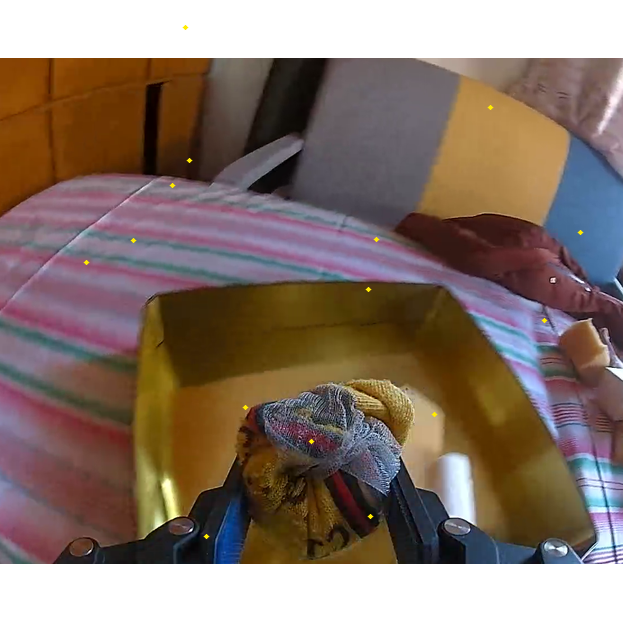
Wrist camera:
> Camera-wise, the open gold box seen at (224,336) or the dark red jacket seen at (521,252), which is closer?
It looks like the open gold box is nearer.
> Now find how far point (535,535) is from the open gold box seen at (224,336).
Looks like 12.2 in.
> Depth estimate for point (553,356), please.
It's roughly 14.7 in from the lens.
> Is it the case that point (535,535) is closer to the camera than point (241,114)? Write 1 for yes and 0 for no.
1
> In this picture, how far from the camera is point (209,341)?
Depth: 11.1 in.
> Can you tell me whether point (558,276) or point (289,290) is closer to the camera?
Point (289,290) is the nearer one.
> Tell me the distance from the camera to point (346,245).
17.4 in from the camera.
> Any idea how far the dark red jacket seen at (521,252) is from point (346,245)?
My estimate is 9.7 in.
